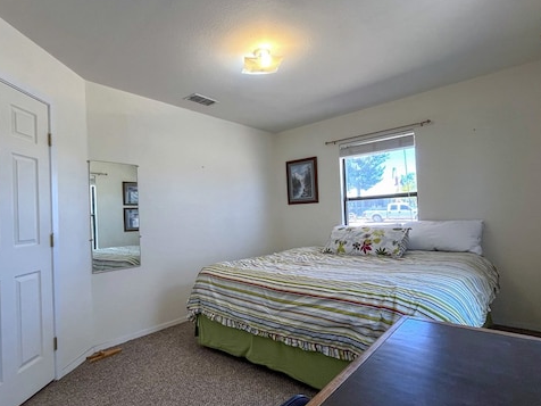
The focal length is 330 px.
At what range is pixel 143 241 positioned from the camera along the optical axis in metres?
3.15

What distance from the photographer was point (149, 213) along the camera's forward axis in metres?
3.22

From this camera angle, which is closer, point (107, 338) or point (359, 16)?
point (359, 16)

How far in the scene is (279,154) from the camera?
193 inches

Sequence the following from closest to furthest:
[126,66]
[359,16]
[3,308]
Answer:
1. [3,308]
2. [359,16]
3. [126,66]

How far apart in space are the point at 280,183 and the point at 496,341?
388cm

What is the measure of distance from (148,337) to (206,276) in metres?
0.96

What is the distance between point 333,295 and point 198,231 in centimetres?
211

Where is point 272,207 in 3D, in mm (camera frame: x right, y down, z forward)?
(7, 69, 4816)

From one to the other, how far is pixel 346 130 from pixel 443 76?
1180mm

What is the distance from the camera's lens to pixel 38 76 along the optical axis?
219 cm

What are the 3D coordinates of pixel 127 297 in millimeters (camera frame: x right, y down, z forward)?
(-1342, 885, 2963)

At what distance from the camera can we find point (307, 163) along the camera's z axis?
452 centimetres

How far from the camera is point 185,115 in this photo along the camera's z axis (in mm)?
3670

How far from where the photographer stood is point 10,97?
76.0 inches

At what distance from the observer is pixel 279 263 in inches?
117

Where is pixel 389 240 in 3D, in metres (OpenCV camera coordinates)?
(1.10, 0.36, 3.22)

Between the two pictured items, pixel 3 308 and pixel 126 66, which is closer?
pixel 3 308

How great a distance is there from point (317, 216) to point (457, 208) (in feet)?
5.13

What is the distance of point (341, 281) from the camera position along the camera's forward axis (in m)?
2.12

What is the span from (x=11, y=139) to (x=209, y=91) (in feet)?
5.80

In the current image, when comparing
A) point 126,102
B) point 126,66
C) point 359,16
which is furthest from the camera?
point 126,102

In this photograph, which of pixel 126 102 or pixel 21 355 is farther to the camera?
pixel 126 102
